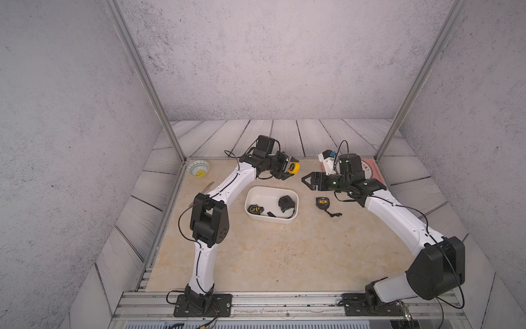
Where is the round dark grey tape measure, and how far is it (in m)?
(323, 203), 0.993 m
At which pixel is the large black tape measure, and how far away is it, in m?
(285, 203), 0.994 m
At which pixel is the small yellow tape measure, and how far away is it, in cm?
(294, 168), 86.3 cm
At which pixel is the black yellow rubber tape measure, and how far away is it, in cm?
(255, 209), 97.6 cm
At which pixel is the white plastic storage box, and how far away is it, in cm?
(268, 198), 105.5 cm
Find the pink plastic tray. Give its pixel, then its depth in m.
(375, 175), 1.142 m
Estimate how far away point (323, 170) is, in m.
1.17
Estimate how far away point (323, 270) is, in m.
0.83
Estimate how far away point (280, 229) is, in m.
0.95
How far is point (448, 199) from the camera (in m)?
0.80
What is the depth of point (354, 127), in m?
1.13
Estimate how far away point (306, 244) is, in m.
0.90
